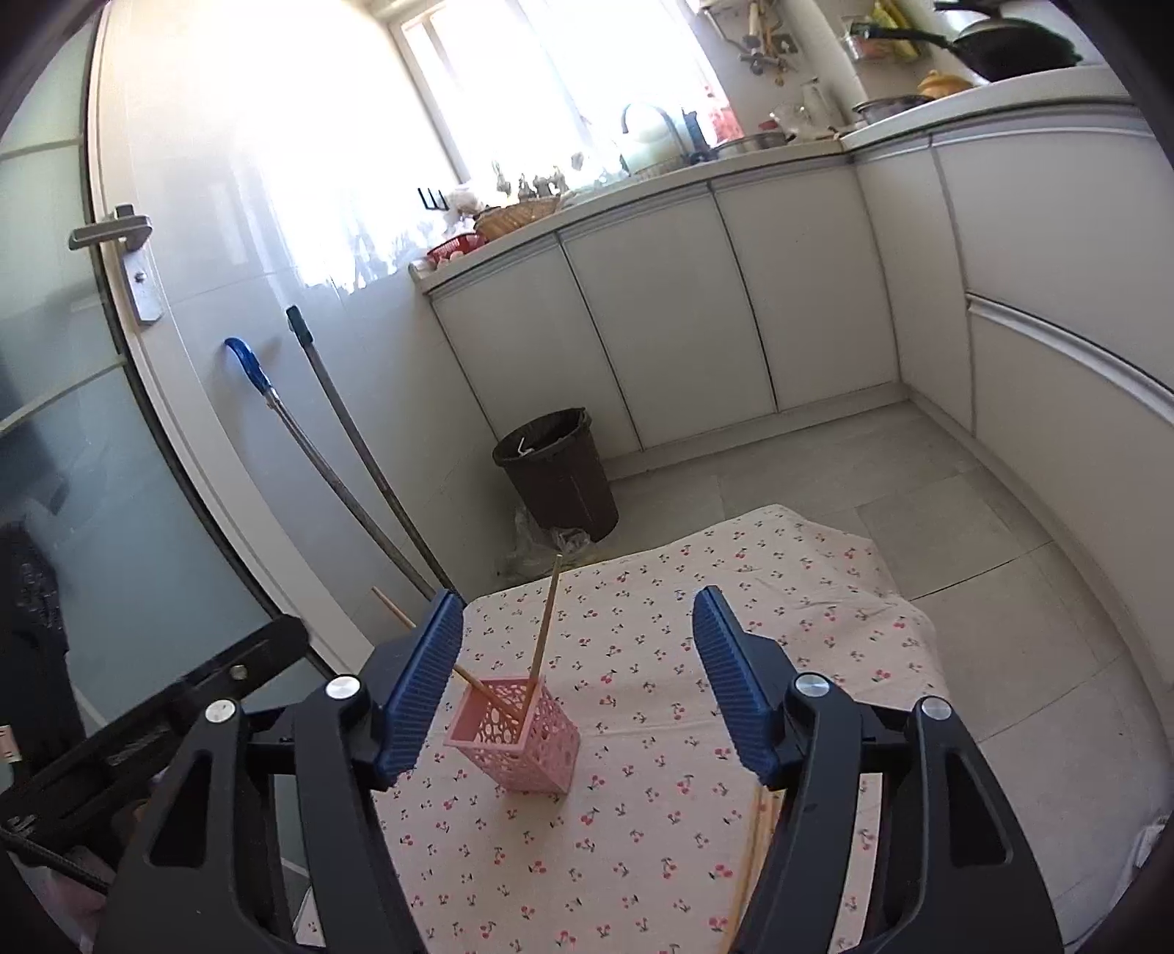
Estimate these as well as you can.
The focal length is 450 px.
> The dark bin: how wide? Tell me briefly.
211 mm or so.
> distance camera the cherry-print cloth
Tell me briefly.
Maybe 260 mm.
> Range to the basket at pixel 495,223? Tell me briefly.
Maybe 1106 mm.
